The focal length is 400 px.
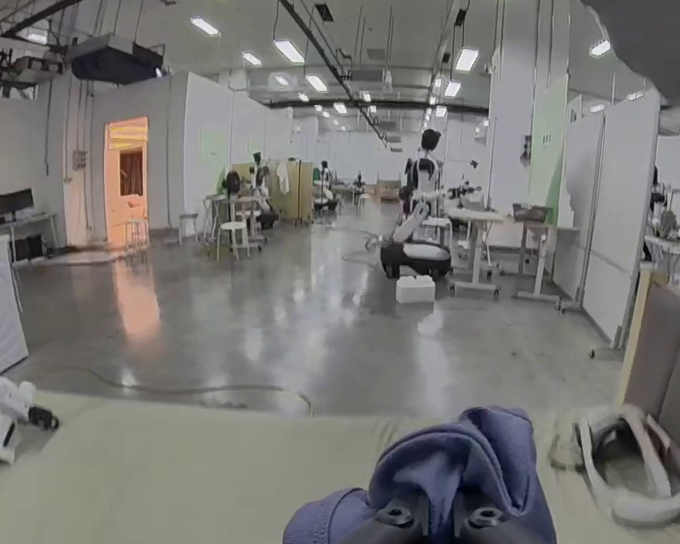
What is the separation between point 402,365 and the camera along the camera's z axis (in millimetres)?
2196

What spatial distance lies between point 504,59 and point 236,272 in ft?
15.462

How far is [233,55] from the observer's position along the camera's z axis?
278.24 inches

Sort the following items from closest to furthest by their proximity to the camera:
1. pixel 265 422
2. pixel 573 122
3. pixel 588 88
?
pixel 265 422 → pixel 573 122 → pixel 588 88

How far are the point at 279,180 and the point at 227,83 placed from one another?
2433 mm

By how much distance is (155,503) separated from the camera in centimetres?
60.7

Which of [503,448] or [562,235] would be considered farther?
[562,235]

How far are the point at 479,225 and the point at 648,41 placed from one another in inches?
125.75

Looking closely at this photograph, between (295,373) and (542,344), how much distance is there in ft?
5.347

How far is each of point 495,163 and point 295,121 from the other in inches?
145.78

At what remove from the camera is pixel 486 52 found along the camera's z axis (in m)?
5.910

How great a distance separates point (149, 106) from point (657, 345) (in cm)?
781.6

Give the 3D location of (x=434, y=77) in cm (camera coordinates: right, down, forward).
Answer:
(152.7, -360.3, 666.4)

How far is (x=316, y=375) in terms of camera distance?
2.112 metres

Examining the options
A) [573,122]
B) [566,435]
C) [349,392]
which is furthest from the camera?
[573,122]

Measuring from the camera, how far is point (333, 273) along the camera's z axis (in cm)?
440.3

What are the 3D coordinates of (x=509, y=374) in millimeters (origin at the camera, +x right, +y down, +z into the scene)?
(932, 565, 2016)

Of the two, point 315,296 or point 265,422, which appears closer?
point 265,422

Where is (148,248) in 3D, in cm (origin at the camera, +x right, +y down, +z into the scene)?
(-317.6, -45.7, 622.9)

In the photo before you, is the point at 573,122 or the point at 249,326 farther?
the point at 573,122

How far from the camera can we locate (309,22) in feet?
21.331

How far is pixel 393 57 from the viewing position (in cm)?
720.9

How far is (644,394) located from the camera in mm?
668
